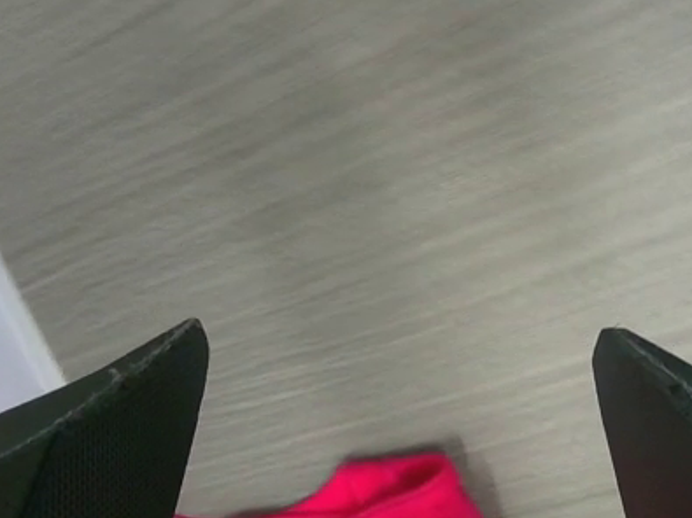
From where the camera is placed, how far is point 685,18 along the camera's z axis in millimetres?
261

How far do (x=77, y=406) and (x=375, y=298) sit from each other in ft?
0.792

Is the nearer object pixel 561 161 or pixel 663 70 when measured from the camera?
pixel 663 70

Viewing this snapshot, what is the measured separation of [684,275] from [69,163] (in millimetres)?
307

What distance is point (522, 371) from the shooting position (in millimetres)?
323

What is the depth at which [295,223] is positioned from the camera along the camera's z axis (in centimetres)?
33.9

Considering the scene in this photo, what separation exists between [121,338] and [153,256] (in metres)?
0.054

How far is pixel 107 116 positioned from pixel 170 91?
0.125ft

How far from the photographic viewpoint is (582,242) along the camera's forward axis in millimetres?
298

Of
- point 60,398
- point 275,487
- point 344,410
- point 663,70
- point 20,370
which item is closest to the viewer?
point 60,398

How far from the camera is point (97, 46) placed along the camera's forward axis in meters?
0.347

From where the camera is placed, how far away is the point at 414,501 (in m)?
0.335

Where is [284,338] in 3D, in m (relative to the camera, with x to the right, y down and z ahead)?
(-0.030, 0.041, 0.359)

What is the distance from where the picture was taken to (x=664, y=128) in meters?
0.274

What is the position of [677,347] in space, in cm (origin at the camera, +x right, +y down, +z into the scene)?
(15.0, 4.0, 29.7)

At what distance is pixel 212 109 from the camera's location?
337 mm

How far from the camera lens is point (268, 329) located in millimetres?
360

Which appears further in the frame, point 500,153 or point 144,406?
point 500,153

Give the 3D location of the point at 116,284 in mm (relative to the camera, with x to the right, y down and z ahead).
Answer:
(-121, 14, 382)

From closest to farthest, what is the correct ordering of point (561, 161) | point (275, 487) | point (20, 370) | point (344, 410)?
point (561, 161), point (344, 410), point (275, 487), point (20, 370)

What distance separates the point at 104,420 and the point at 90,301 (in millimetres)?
306
